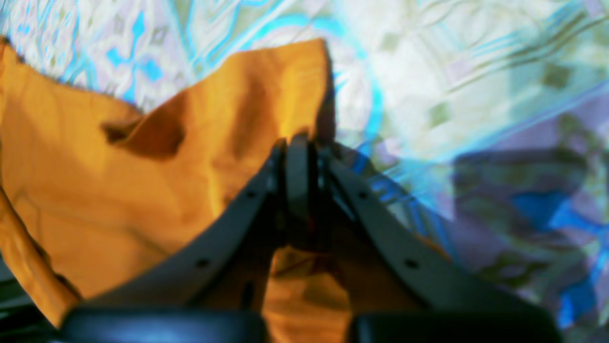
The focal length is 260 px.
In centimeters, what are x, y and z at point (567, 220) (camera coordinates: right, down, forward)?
(8.6, 1.6, 8.3)

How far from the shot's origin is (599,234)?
79mm

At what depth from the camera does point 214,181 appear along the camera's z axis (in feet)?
0.445

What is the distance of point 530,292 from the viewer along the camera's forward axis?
8.9cm

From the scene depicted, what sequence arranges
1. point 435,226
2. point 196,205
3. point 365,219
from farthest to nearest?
point 196,205
point 435,226
point 365,219

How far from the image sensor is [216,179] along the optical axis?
0.135 m

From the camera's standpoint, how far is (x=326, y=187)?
0.297ft

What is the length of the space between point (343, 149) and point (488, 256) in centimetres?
6.7

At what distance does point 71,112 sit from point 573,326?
1.115 ft

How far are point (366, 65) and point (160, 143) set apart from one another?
0.121 meters

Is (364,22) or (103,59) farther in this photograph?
(103,59)

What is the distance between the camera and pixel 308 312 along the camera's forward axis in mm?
113

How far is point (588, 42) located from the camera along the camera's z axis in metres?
0.076

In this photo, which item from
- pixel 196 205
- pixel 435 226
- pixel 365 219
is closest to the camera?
pixel 365 219

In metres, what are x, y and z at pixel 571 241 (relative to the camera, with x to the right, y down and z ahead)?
(0.087, 0.022, 0.083)

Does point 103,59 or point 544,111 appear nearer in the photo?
point 544,111

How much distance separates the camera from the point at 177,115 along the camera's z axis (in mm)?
144

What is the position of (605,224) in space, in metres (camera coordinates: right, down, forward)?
(0.093, 0.016, 0.078)

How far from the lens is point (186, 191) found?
0.511 ft

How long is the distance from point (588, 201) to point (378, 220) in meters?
0.069

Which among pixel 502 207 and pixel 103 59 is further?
pixel 103 59

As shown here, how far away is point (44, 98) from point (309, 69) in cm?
28.7

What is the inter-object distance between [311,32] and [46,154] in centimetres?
27.9
